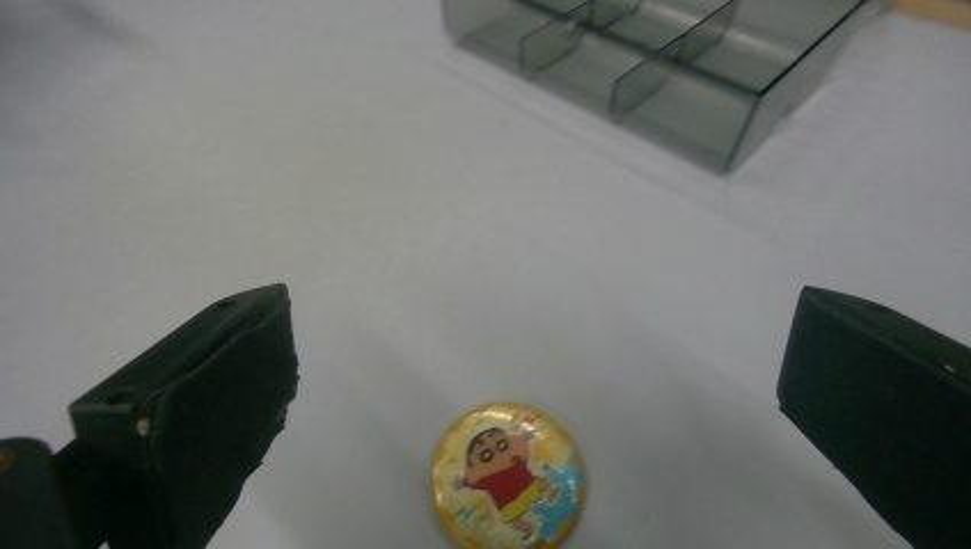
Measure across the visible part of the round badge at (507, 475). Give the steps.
Physical span ≈ 4.4 cm
Edge pixels: (431, 475), (582, 475)
Apparent span = 582 - 431 = 151 px
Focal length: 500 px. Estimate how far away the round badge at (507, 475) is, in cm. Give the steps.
Depth = focal length · physical span / apparent span = 500 · 4.4 / 151 = 14.6 cm
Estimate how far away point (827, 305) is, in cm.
7.7
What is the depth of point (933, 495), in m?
0.06
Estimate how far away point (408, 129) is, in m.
0.25
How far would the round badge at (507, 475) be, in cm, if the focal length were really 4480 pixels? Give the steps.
Depth = focal length · physical span / apparent span = 4480 · 4.4 / 151 = 130.5 cm
